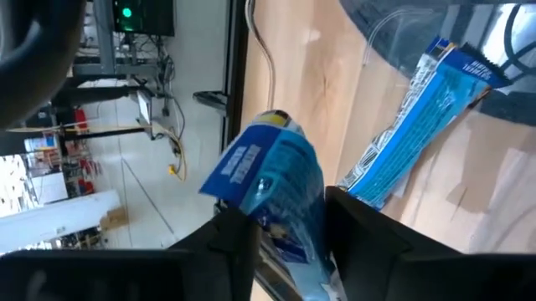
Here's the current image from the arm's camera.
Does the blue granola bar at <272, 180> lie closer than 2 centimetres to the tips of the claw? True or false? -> False.
